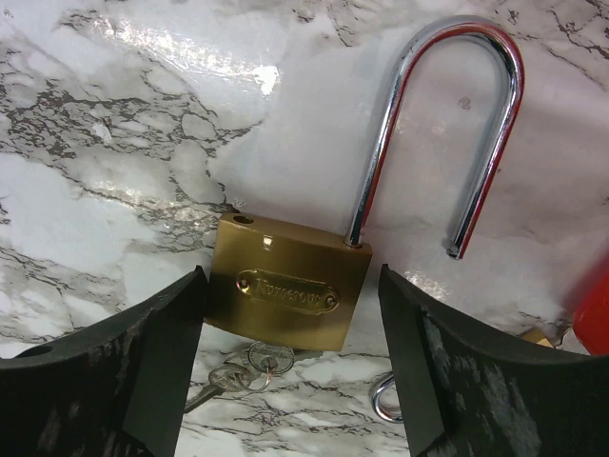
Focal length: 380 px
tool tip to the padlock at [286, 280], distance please 0.6 in
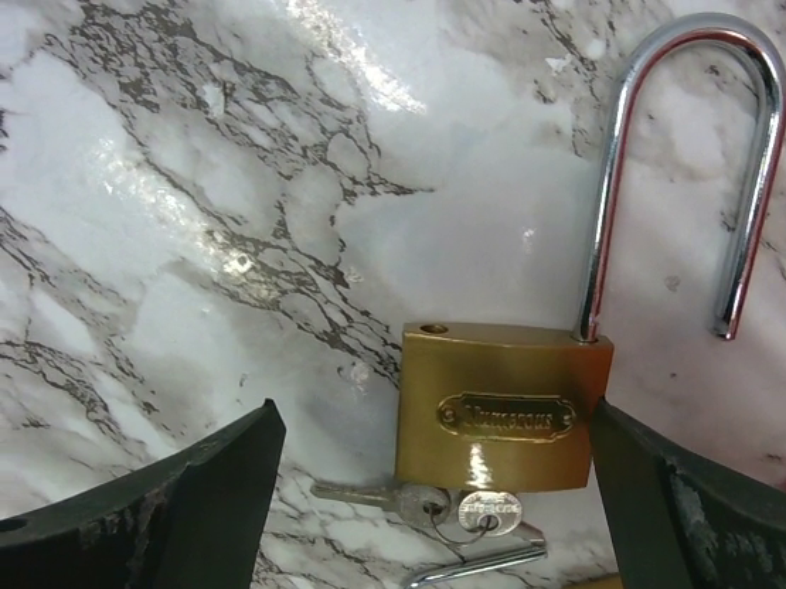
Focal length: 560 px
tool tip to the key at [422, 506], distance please 1.3 in
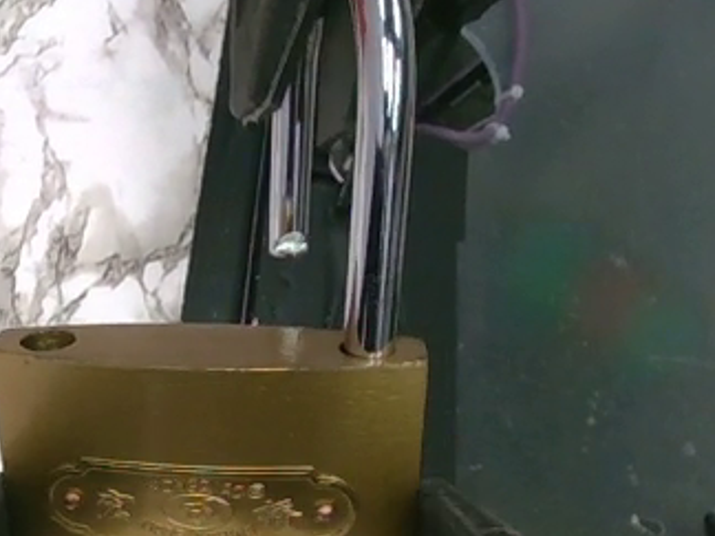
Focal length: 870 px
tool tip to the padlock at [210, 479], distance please 0.8 in
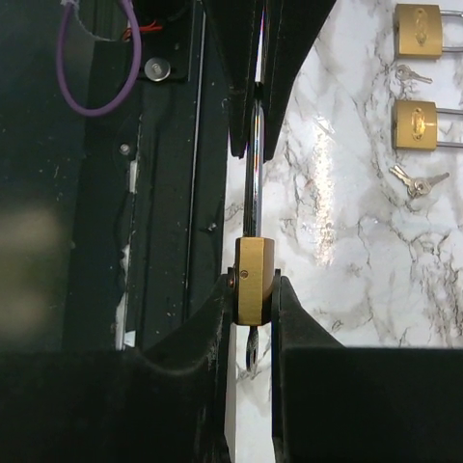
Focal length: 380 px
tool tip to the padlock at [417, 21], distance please 17.0 in
